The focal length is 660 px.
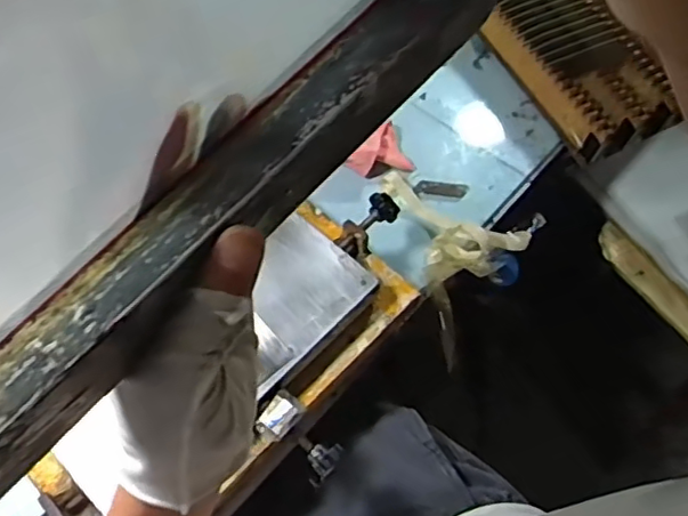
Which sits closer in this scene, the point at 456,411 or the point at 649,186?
the point at 649,186

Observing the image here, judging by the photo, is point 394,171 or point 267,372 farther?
point 394,171

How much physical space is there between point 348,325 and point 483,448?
72.2cm

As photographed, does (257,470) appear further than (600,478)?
No

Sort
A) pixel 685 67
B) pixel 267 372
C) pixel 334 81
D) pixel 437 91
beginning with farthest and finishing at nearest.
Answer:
pixel 437 91 → pixel 267 372 → pixel 685 67 → pixel 334 81

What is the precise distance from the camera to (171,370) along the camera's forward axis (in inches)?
9.41

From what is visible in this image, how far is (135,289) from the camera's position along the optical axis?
0.728ft

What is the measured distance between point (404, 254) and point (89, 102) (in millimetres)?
439

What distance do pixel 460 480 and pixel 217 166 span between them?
1.768 ft

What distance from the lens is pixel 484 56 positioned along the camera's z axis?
937 mm

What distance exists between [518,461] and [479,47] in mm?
760

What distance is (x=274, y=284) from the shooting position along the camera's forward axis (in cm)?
65.9

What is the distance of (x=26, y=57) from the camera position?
0.76 meters

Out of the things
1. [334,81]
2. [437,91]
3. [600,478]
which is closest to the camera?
[334,81]

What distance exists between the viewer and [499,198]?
83.2cm

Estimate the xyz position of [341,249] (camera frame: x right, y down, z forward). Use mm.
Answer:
(-3, -9, 691)

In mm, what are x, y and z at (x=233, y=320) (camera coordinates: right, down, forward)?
(-40, 22, 234)

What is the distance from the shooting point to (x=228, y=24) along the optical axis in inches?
35.34

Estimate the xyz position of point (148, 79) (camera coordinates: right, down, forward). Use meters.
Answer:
(-0.260, -0.238, 0.872)

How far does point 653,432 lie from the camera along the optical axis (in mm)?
1611

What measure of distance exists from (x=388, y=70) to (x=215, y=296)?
109mm

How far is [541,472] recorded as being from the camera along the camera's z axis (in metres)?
1.25

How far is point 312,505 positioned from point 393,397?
25.69 inches
